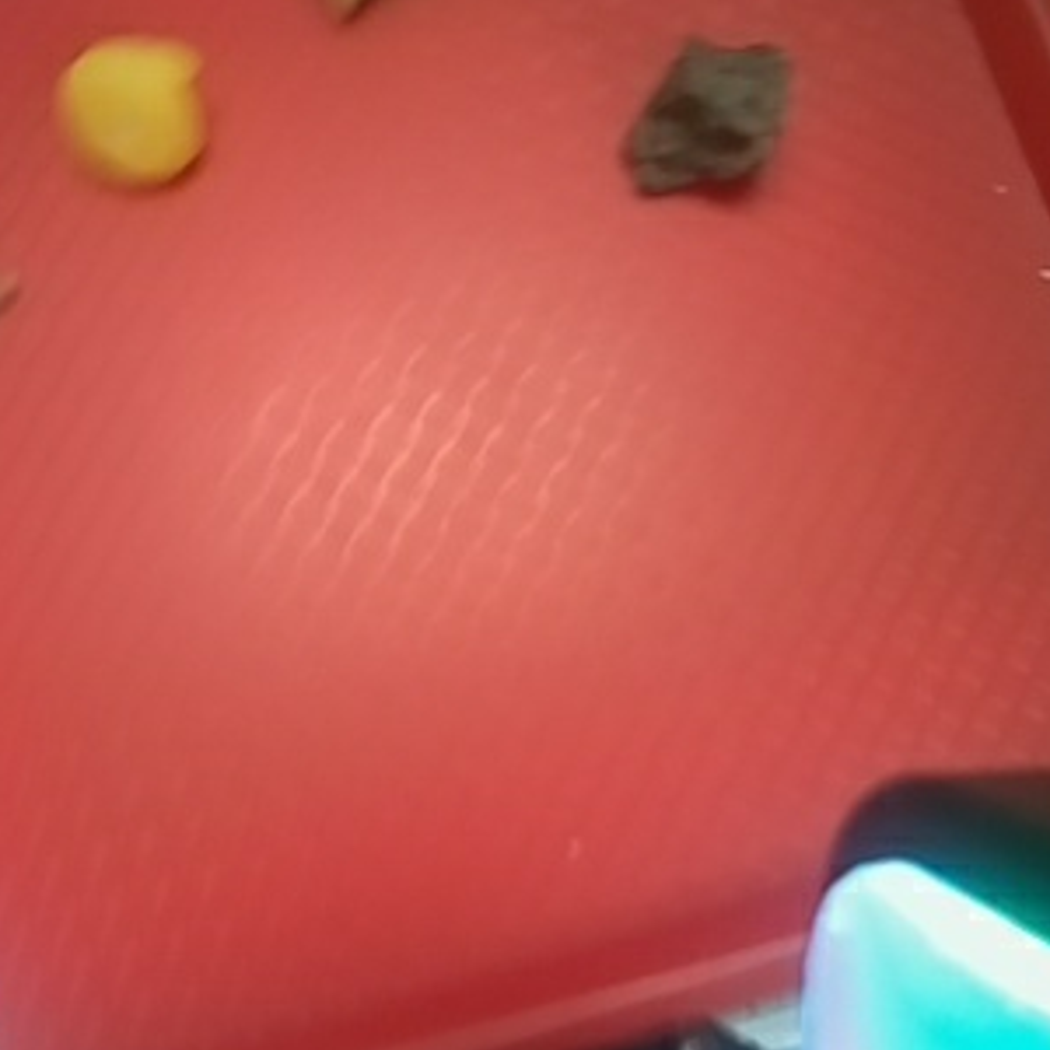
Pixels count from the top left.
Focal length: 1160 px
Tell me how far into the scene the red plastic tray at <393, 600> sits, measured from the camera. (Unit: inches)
10.6 inches
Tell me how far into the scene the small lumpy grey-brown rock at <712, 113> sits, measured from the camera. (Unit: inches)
9.8 inches
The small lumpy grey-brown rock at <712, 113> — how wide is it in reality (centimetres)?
3.3 centimetres
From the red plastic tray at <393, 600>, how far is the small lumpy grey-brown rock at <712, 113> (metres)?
0.129 metres
